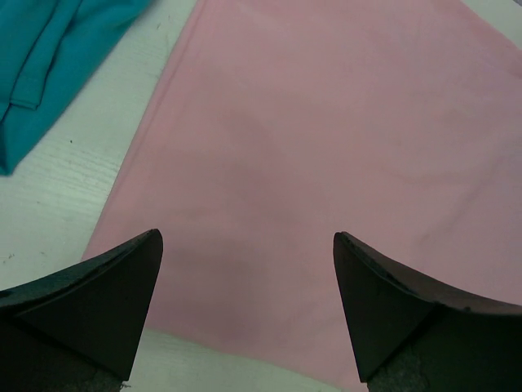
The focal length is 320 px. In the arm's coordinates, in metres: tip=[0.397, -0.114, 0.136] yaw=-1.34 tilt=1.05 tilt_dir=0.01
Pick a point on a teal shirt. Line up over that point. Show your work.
Teal shirt: at (55, 41)
Spot straight below the gripper: (205, 237)
Gap right in the picture ≈ -0.113 m
Gap up in the picture ≈ 0.136 m
Picture right, in the arm's axes = (cos(yaw), sin(yaw)) = (cos(-1.34), sin(-1.34)) = (0.229, -0.973)
Picture up, in the arm's axes = (-sin(yaw), cos(yaw)) = (0.973, 0.229)
Move = gap right × picture right + gap up × picture up = -0.113 × (0.229, -0.973) + 0.136 × (0.973, 0.229) = (0.106, 0.141) m
Goal = tip + move = (0.397, -0.114) + (0.106, 0.141) = (0.503, 0.027) m
Distance to move = √(0.106² + 0.141²) = 0.176 m
Already lined up (within 0.02 m)? 0.176 ≥ 0.02, so no
